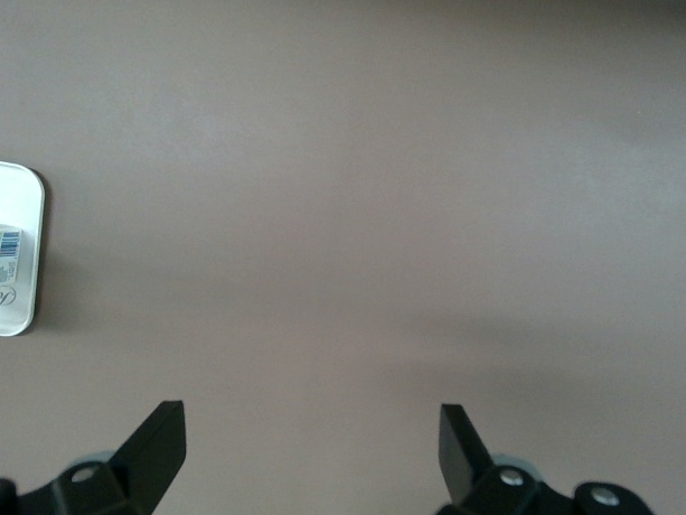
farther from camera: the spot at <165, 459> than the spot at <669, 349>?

no

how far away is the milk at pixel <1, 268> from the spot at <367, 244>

45.2 cm

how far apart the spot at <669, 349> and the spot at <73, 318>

78.3 cm

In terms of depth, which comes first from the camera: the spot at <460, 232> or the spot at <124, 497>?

the spot at <124, 497>

